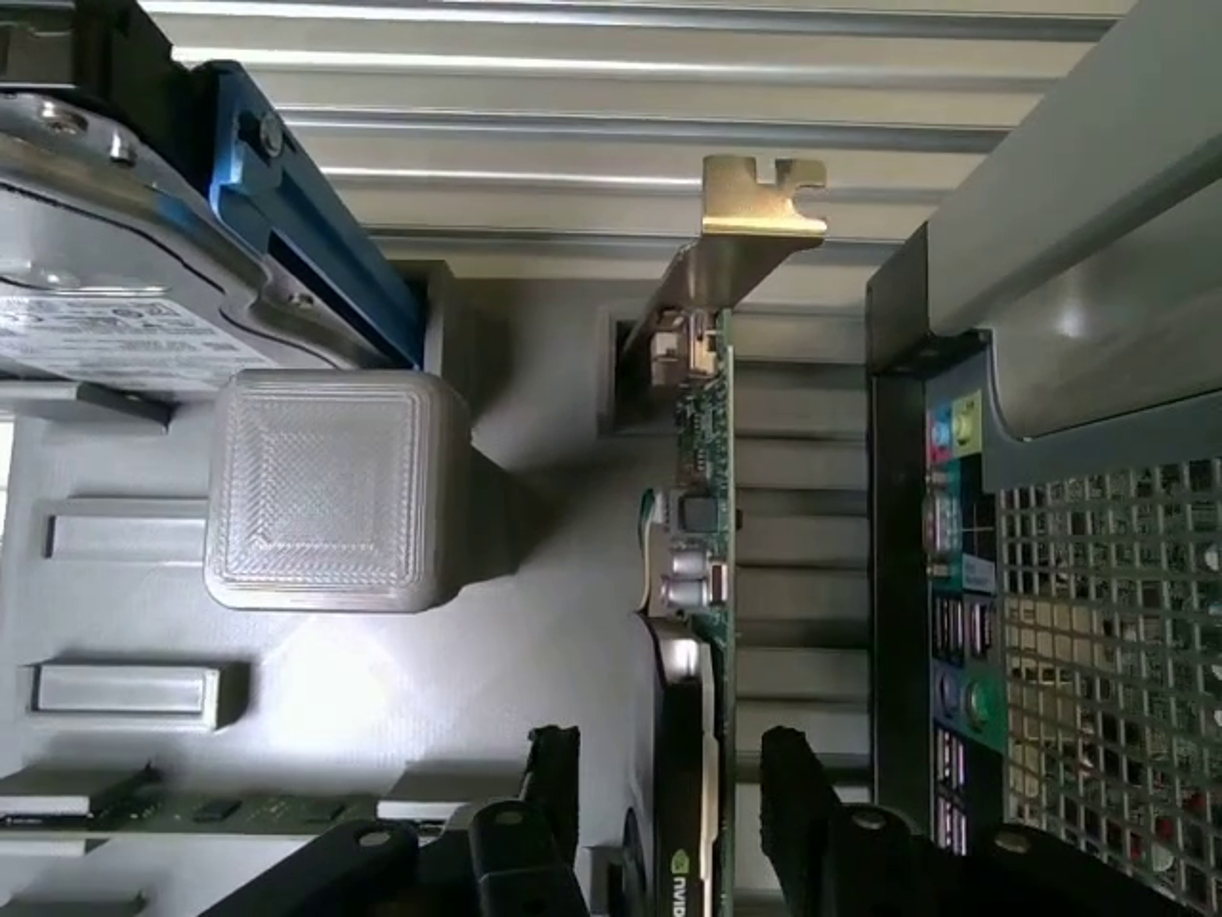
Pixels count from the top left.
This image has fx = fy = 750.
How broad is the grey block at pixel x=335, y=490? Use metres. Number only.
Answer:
0.030
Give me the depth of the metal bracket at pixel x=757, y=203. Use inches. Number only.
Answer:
4.3
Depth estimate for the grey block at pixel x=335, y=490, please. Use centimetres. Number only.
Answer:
8.5
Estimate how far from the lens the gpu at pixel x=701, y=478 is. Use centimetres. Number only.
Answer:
16.4
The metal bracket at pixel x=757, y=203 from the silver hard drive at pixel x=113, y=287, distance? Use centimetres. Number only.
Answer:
10.7
